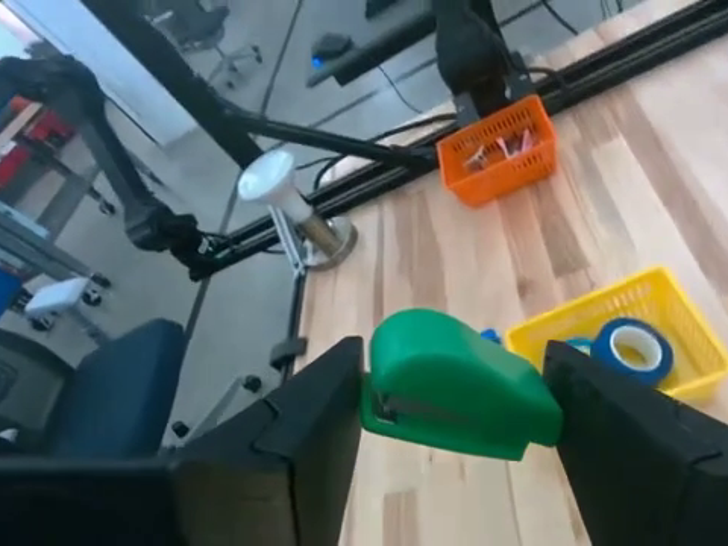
| distance from camera to the green stapler seen at [457, 384] (cm) | 9.2 |
| d(the green stapler seen at [457, 384], the spot at [628, 31]) (cm) | 81.9 |
| farther one between the spot at [135, 404] and the spot at [628, 31] | spot at [135, 404] |
| the spot at [672, 40] z distance from camera (cm) | 62.7 |
| estimated depth of the spot at [12, 152] (cm) | 364.1 |
| shallower of the spot at [331, 507] and the spot at [64, 163] | spot at [331, 507] |
